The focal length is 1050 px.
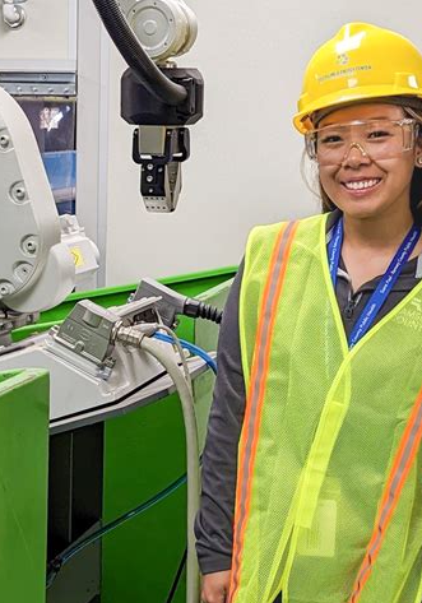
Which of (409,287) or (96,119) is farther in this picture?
(96,119)

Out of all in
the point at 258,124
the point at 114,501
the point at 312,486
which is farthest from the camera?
the point at 258,124

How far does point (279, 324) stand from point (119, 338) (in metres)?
0.29

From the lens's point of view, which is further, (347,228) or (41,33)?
(41,33)

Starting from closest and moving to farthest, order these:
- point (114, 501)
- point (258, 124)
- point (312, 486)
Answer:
point (312, 486), point (114, 501), point (258, 124)

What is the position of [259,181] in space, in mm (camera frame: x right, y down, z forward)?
(144, -355, 3124)

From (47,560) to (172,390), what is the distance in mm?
355

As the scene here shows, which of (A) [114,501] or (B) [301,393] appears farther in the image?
(A) [114,501]

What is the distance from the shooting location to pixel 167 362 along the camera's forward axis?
5.68 feet

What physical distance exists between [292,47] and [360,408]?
68.4 inches

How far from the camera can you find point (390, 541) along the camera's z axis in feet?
5.03

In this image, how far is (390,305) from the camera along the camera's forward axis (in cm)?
158

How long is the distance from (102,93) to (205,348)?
1.08 metres

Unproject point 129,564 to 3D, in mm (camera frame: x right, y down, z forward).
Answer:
(-189, 608, 2407)

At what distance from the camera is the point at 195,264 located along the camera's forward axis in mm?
3192

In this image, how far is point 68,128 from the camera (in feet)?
10.5

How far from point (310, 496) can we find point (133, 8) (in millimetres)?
888

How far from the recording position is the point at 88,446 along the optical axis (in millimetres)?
1828

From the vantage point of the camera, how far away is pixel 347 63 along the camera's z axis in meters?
1.60

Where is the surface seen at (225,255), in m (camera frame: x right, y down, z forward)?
(0.04, -0.14, 3.17)

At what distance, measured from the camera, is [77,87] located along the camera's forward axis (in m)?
3.19

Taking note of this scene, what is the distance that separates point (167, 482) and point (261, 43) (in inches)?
54.8

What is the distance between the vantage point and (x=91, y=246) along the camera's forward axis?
2.51 metres
